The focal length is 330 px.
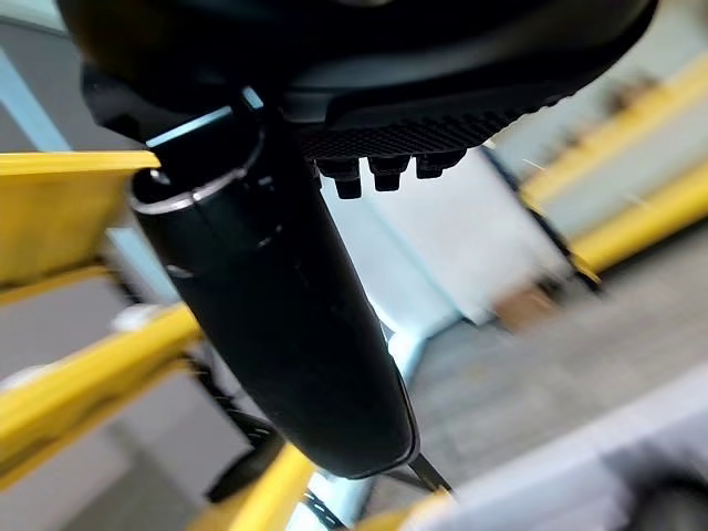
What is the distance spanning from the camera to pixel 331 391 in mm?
69

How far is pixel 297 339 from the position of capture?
0.203 ft

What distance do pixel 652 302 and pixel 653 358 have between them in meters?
0.279

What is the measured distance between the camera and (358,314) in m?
0.067

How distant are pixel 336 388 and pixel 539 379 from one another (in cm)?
144.5

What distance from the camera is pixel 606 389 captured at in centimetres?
100.4

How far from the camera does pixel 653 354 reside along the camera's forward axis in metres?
0.975

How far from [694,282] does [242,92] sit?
59.89 inches

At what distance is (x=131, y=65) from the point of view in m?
0.044

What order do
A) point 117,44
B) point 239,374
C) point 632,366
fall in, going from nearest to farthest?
1. point 117,44
2. point 239,374
3. point 632,366

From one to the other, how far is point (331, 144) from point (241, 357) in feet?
0.147

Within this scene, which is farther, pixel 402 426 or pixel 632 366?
pixel 632 366

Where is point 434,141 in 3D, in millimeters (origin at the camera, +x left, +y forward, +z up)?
(-16, 66, 26)

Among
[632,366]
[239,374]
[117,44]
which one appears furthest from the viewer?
[632,366]

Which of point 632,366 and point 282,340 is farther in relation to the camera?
point 632,366

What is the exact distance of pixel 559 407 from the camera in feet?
3.559

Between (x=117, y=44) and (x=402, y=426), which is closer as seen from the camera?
(x=117, y=44)

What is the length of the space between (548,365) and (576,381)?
0.173 m

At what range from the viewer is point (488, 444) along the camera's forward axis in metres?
1.199

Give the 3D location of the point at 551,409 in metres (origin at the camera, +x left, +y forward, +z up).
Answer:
(-0.660, 1.101, -0.453)

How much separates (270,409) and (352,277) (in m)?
0.034

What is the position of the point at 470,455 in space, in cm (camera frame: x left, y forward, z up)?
(-43.8, 122.8, -67.2)

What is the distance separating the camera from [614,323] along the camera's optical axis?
1203 millimetres
